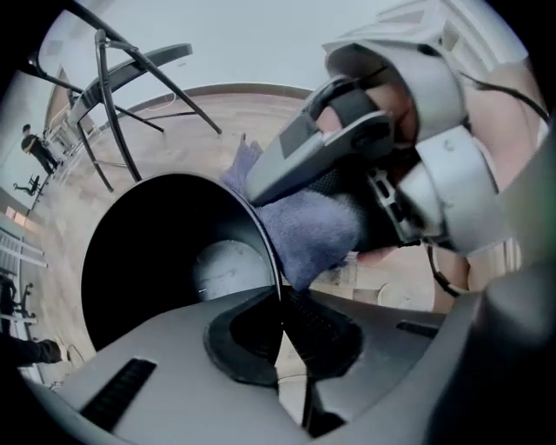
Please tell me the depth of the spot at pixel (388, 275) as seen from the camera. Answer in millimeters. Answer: approx. 331 mm
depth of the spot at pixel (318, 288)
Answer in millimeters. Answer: approx. 307 mm
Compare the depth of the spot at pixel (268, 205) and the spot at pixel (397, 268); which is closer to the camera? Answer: the spot at pixel (268, 205)
